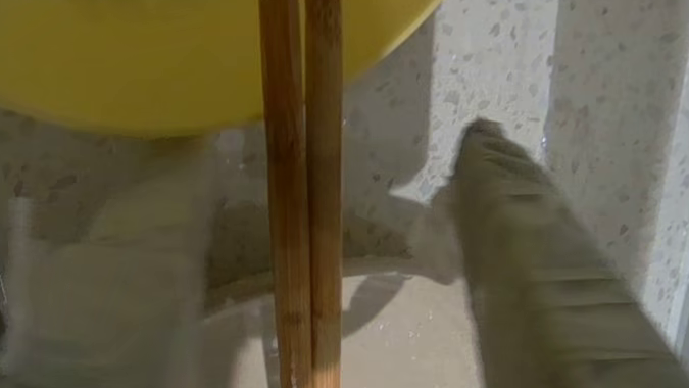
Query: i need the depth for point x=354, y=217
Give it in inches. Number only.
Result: 7.2
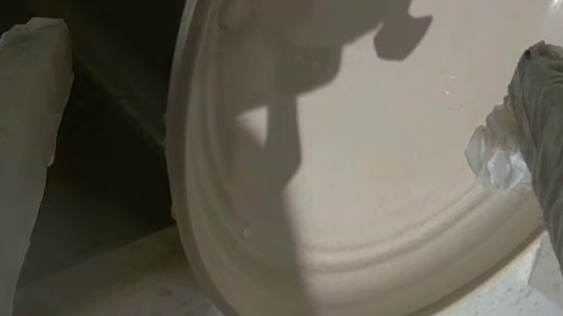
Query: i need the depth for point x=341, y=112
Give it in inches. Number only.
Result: 7.0
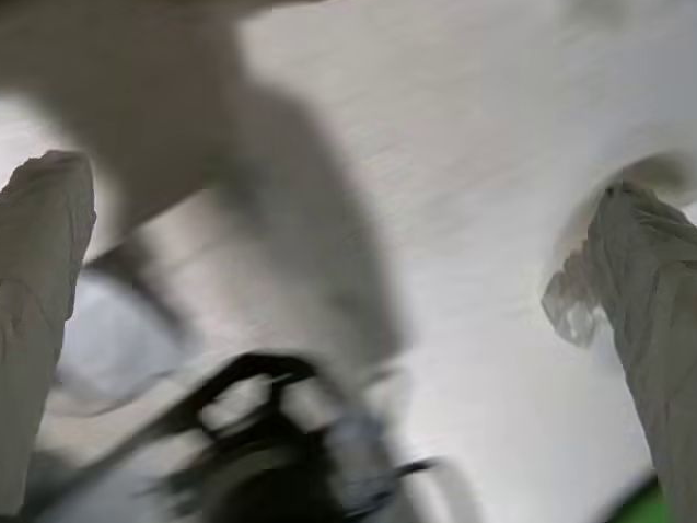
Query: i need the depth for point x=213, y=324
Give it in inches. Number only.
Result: 12.1
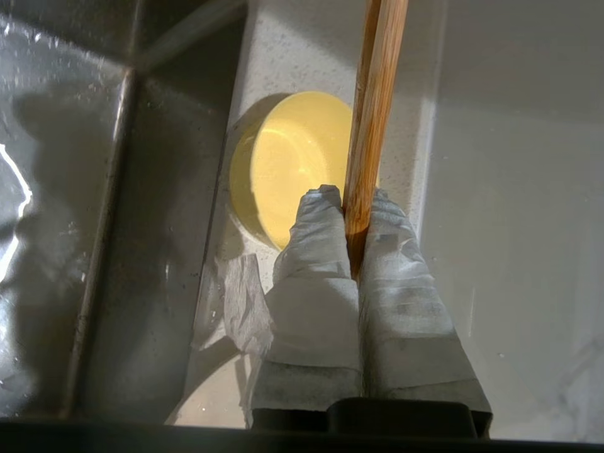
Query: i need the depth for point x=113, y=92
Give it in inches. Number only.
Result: 17.6
